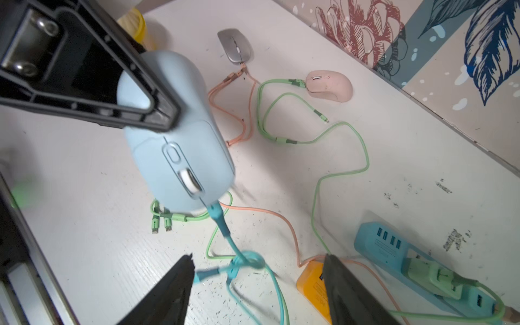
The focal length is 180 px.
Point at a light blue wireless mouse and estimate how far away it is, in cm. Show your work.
Position in the image: (183, 158)
Edge pixels: (129, 145), (212, 116)
Apparent size = √((212 − 129)² + (145 − 116)²) = 88 px
Physical size ≈ 5.2 cm
Distance from the camera = focal length × physical size / apparent size = 180 × 5.2 / 88 = 10.6 cm
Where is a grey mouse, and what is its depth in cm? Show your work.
Position in the image: (235, 43)
Edge pixels: (224, 50), (247, 39)
Apparent size = √((247 − 224)² + (50 − 39)²) = 25 px
Physical size ≈ 6.3 cm
Distance from the camera = focal length × physical size / apparent size = 180 × 6.3 / 25 = 45.4 cm
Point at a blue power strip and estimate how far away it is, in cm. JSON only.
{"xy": [382, 245], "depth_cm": 28.1}
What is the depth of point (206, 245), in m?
0.29
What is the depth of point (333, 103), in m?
0.41
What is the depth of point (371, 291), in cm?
28.4
